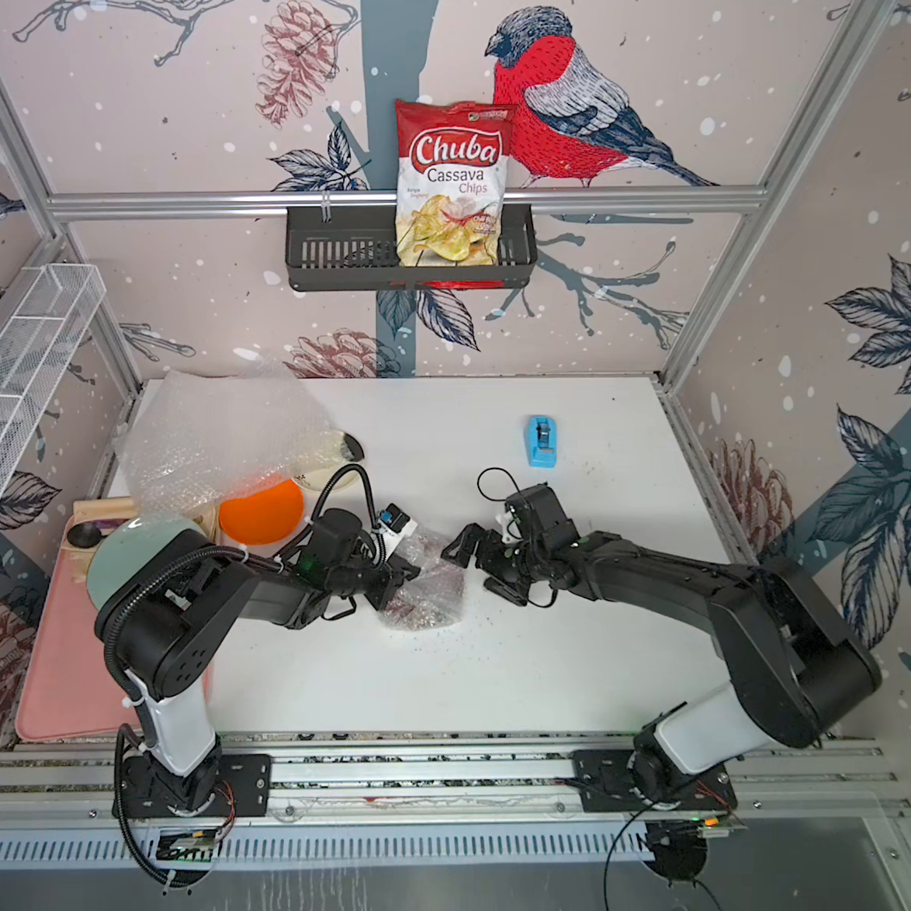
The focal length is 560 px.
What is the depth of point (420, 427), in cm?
112.9
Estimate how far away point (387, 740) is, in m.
0.812
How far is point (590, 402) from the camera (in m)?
1.189
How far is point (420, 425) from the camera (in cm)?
113.0
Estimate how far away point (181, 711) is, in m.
0.561
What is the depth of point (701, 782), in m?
0.741
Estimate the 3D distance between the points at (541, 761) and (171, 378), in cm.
90.7
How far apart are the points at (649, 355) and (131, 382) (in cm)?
113.1
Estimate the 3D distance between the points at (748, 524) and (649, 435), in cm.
23.2
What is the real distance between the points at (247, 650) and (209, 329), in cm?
63.7
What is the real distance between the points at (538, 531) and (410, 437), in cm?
42.5
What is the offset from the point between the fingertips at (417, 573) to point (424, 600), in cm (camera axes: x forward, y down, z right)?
-5.8, 2.5, 0.6
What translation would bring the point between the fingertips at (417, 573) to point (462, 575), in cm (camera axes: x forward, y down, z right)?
1.1, 0.5, 7.3
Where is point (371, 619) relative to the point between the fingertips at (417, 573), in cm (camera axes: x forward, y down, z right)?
-1.6, 6.9, -7.5
